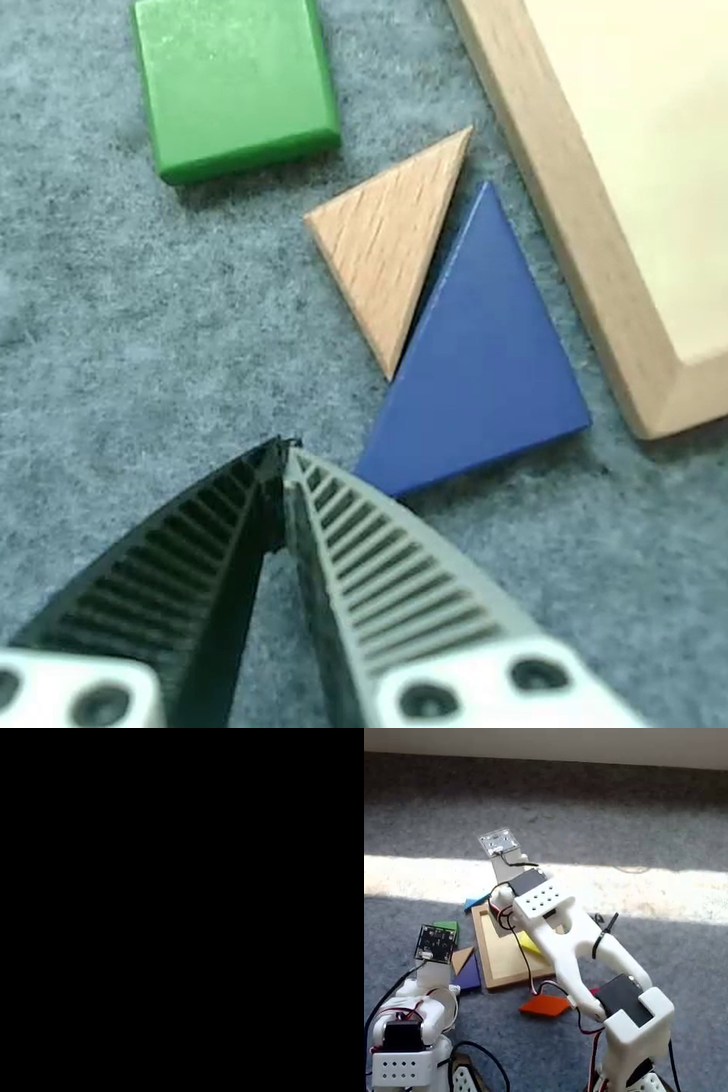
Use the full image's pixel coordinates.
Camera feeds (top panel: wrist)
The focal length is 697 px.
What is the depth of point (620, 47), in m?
0.126
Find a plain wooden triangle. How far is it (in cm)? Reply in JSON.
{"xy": [394, 241], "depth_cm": 12.4}
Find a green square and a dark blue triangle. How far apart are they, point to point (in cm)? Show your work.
Green square: pixel (235, 78), depth: about 12.9 cm
Dark blue triangle: pixel (479, 365), depth: about 12.0 cm
Gap across the image: about 6.8 cm
Depth gap = 12.9 - 12.0 = 0.9 cm
Distance = sqrt(gap across the image^2 + depth gap^2) = sqrt(6.8^2 + 0.9^2) = 6.9 cm
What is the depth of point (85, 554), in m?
0.136
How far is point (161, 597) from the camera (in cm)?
8.9
